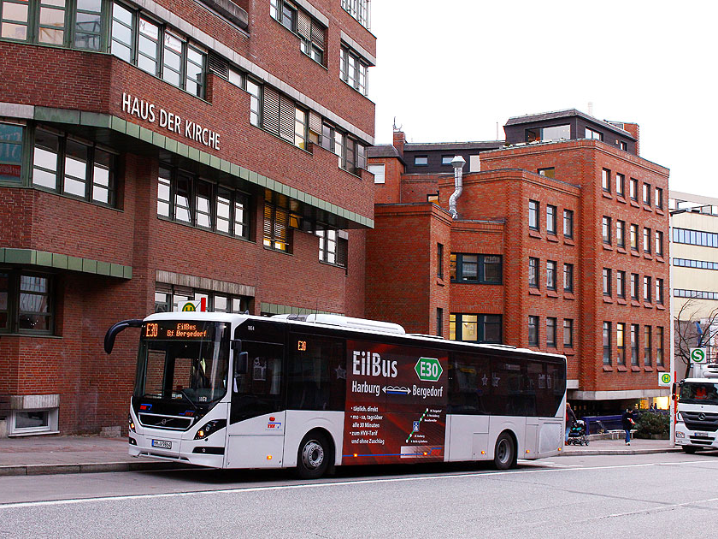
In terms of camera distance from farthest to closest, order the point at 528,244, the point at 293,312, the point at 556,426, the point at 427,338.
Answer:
1. the point at 528,244
2. the point at 293,312
3. the point at 556,426
4. the point at 427,338

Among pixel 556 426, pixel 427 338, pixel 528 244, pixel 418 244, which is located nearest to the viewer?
pixel 427 338

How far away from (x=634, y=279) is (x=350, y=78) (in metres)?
28.0

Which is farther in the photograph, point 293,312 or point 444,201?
point 444,201

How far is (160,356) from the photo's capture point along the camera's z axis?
15.6m

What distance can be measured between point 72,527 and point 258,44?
20.1 metres

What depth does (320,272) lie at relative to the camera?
1258 inches

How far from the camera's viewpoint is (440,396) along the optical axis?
19.7 m

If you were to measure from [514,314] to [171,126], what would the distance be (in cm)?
2691

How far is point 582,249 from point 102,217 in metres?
34.8

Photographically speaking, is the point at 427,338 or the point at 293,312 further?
the point at 293,312

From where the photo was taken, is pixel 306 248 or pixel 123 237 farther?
pixel 306 248

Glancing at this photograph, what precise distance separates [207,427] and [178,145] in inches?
393

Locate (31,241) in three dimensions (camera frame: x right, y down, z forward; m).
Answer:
(-7.06, -0.60, 19.21)

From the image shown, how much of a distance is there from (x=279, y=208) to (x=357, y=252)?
27.6ft

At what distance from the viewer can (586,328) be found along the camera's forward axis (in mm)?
50363

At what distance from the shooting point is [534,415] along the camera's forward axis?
2274 centimetres

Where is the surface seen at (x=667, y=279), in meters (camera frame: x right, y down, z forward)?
(20.19, 0.64, 58.34)

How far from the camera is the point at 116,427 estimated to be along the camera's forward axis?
21.9 m

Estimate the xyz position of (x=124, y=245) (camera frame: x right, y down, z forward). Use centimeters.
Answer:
(-584, -58, 2219)

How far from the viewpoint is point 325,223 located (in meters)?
32.8

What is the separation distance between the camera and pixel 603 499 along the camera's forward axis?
618 inches

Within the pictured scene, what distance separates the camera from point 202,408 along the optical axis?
584 inches
